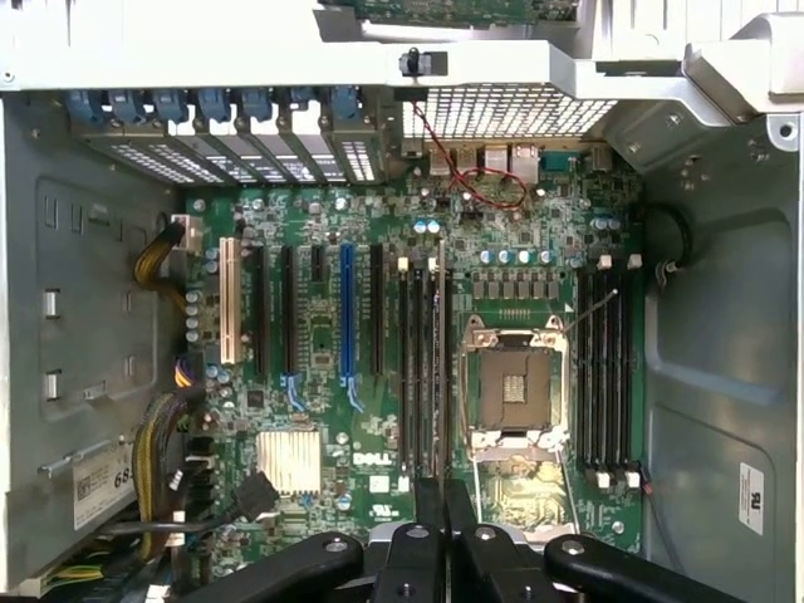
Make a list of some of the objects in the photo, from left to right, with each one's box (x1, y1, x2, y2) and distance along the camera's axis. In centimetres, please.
black cable connector: [100, 471, 280, 536]; 30.3 cm
yellow black cable bundle: [133, 222, 186, 310]; 28.2 cm
yellow black cable bundle: [133, 388, 202, 560]; 27.2 cm
black cable connector: [157, 221, 186, 245]; 29.3 cm
green circuit board: [187, 153, 642, 575]; 35.1 cm
silver heatsink: [256, 431, 322, 495]; 34.5 cm
metal CPU socket: [479, 349, 551, 431]; 34.9 cm

